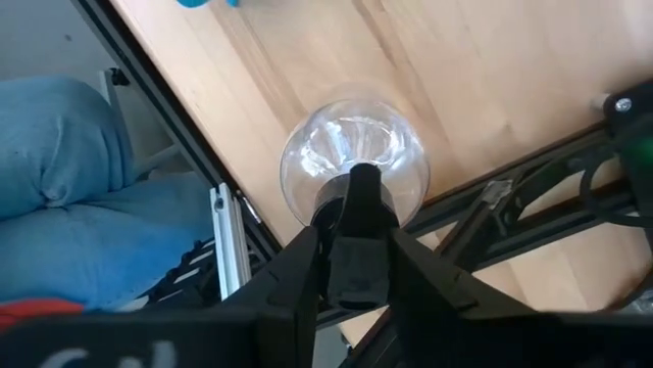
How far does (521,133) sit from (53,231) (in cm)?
63.1

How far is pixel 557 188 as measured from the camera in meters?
0.259

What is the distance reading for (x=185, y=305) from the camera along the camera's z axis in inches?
14.45

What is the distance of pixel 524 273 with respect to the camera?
0.296 m

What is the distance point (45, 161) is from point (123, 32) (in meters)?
0.331

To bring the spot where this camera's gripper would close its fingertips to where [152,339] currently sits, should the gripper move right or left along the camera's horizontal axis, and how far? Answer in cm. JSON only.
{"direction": "left", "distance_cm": 3.0}

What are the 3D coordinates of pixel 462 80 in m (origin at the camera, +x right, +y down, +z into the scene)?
(0.107, -0.081, 0.257)

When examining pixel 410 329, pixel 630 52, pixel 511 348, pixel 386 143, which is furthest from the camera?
pixel 630 52

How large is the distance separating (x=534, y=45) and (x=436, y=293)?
9.91 inches

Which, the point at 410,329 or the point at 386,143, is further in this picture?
the point at 386,143

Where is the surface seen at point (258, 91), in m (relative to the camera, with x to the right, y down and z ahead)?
(-0.057, -0.078, 0.280)

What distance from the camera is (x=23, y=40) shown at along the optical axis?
1.078 m

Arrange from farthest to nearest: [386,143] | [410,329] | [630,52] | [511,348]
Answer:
[630,52] > [386,143] > [410,329] > [511,348]

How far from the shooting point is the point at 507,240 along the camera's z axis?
10.72 inches

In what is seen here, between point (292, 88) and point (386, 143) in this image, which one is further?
point (292, 88)

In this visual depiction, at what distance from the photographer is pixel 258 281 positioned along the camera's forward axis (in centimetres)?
6.5

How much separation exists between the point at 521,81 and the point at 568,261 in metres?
0.160

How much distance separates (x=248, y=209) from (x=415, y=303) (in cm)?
25.8

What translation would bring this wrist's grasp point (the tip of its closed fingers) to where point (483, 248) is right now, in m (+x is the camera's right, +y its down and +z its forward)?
(0.093, 0.024, 0.107)

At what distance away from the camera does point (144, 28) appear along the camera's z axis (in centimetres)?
27.3

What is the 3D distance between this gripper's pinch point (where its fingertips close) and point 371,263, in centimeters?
1.8

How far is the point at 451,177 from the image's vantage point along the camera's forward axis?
0.935 ft

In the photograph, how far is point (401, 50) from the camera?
255mm

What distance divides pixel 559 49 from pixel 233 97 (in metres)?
0.257

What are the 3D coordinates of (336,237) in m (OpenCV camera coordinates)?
(0.003, 0.015, 0.091)

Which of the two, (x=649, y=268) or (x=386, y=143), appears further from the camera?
(x=649, y=268)

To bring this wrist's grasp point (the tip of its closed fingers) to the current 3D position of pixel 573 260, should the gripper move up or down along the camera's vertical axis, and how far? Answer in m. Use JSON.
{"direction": "down", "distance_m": 0.047}
